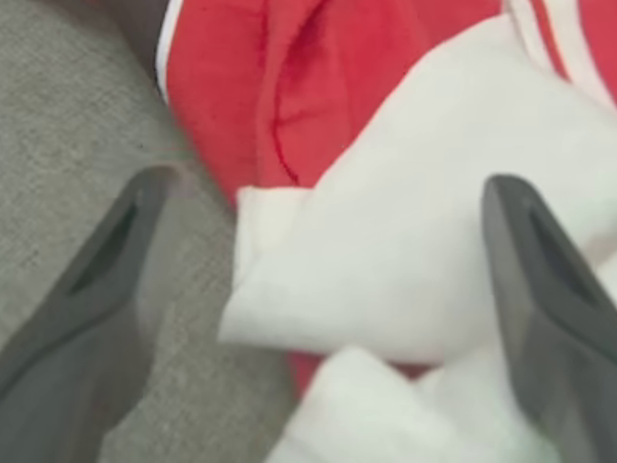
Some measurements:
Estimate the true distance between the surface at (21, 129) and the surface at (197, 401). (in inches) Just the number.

3.3

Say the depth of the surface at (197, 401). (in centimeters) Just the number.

14.6

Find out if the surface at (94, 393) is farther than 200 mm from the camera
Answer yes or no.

No

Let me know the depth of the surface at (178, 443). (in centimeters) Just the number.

14.1

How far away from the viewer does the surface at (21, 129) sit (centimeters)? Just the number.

18.4

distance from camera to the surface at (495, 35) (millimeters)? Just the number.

160

